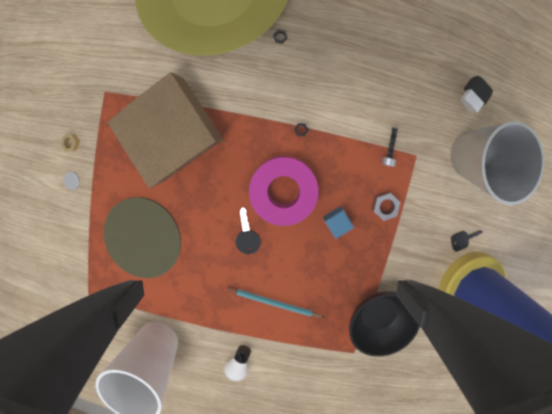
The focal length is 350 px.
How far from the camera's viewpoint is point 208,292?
38.5 centimetres

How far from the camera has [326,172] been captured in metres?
0.352

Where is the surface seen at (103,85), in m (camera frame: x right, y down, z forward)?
(-0.190, -0.133, 0.336)

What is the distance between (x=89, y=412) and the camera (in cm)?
122.5

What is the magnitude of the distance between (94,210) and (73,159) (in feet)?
0.211

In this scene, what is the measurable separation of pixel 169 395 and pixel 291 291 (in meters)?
0.243

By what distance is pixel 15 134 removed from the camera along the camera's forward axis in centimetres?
34.9

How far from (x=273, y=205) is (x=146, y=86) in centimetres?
18.4

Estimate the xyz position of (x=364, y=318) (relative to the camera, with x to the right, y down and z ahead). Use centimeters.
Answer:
(10.3, 13.0, 38.5)

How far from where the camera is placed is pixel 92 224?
1.214 ft

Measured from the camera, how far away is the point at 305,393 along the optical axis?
0.420 m

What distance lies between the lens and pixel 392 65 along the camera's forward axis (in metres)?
0.327

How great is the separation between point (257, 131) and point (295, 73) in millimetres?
70

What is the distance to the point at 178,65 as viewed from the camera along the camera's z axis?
0.332 m

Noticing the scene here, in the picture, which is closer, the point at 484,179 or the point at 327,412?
the point at 484,179

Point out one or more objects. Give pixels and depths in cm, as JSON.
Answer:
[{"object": "block", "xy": [338, 222], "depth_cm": 34.1}, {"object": "bolt", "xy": [391, 149], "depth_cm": 33.5}, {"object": "nut", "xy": [296, 129], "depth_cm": 33.7}, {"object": "key", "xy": [247, 237], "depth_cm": 36.6}, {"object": "box", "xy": [165, 129], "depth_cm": 30.1}, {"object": "pencil", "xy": [272, 302], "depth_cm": 37.9}]
